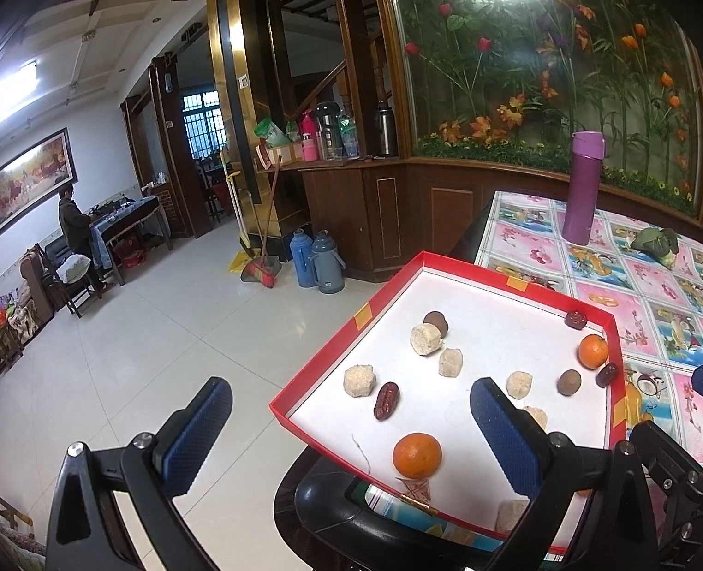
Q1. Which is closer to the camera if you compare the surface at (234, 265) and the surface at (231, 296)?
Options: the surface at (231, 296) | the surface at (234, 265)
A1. the surface at (231, 296)

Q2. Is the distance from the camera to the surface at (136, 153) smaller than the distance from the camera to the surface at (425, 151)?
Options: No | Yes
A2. No

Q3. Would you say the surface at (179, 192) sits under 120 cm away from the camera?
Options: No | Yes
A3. No

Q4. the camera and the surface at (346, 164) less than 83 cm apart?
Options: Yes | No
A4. No

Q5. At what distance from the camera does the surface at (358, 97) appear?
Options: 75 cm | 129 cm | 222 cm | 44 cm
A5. 129 cm

